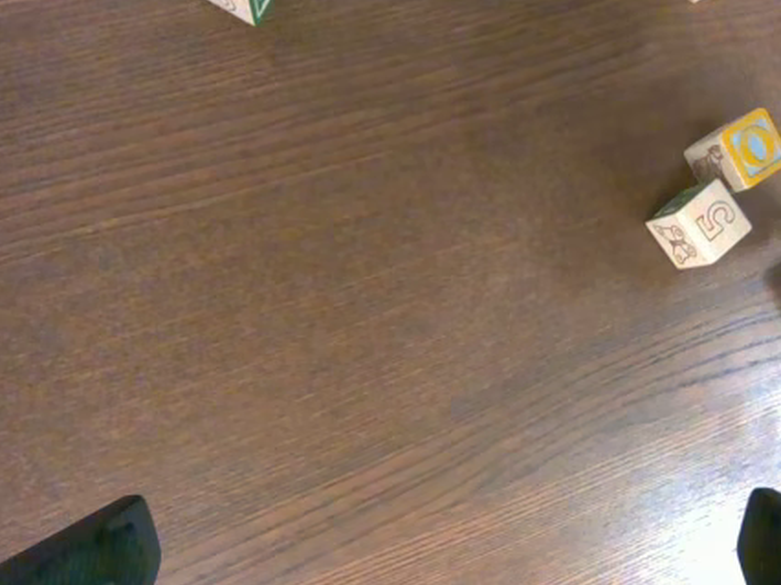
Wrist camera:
If the yellow-faced cube @ (741,154) gets towed away from the middle of the image, which side goes first, right or left? Answer: right
Without any mirroring error, which side of the gripper does the yellow-faced cube @ (741,154) show up on in the camera image, left or right? Answer: right
To fix the centring error on the pale tan block @ (701,224), should the camera be rotated left or right? Answer: right
